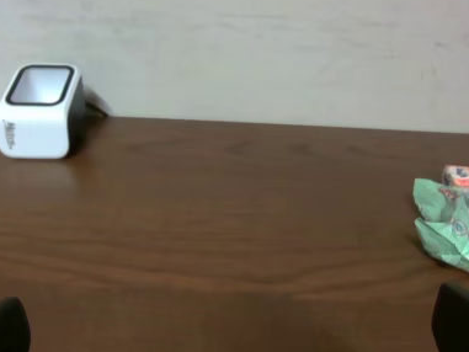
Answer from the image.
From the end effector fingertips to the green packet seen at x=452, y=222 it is 34.3 cm.
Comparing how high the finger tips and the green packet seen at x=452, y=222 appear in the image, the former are lower.
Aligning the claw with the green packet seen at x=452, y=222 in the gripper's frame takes 21.1 cm to the right and 11.3 cm down.
